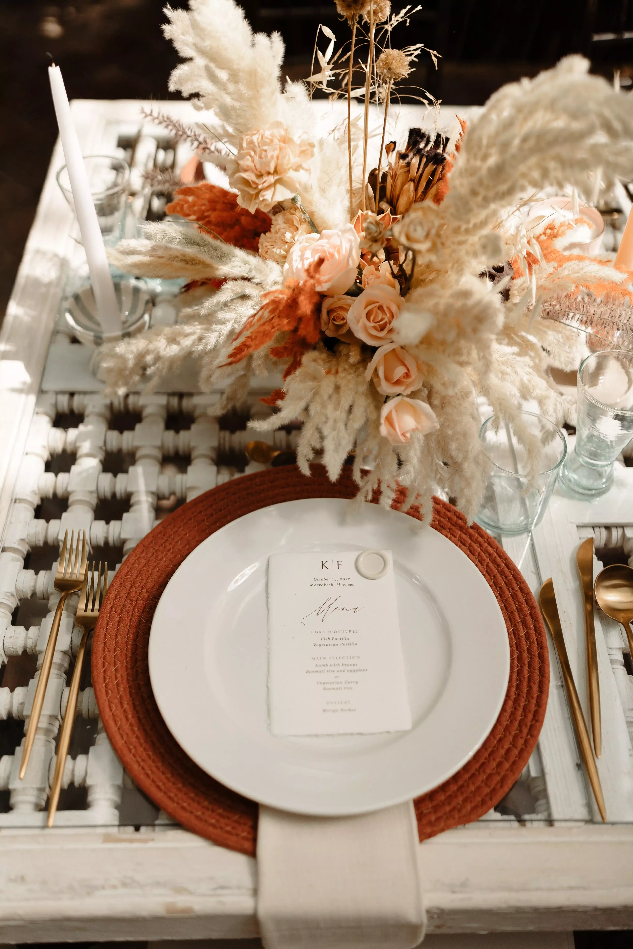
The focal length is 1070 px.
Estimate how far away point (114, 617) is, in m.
0.836
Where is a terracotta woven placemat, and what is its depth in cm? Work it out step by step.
Location: (206, 791)
Opposite edges: (92, 651), (548, 685)
Size in the image = √((548 − 92)² + (685 − 651)²) = 457 px
Actual size ≈ 34.3 cm
Depth = focal length × actual size / size in the image = 1070 × 34.3 / 457 = 80.3 cm
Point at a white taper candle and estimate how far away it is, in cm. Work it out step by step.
Location: (84, 210)
Opposite edges: (52, 65), (113, 331)
Size in the image = √((113 − 52)² + (331 − 65)²) = 273 px
Actual size ≈ 24.8 cm
Depth = focal length × actual size / size in the image = 1070 × 24.8 / 273 = 97.2 cm
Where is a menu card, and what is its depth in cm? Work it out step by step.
Location: (334, 645)
Opposite edges: (324, 554), (345, 733)
Size in the image = √((345 − 324)² + (733 − 554)²) = 180 px
Actual size ≈ 13.7 cm
Depth = focal length × actual size / size in the image = 1070 × 13.7 / 180 = 81.4 cm
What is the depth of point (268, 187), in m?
0.862
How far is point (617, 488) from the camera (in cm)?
94.9
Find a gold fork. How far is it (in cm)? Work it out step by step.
Location: (86, 624)
Opposite edges: (48, 825), (100, 561)
Size in the image = √((100 − 48)² + (825 − 561)²) = 269 px
Actual size ≈ 21.3 cm
Depth = focal length × actual size / size in the image = 1070 × 21.3 / 269 = 84.7 cm
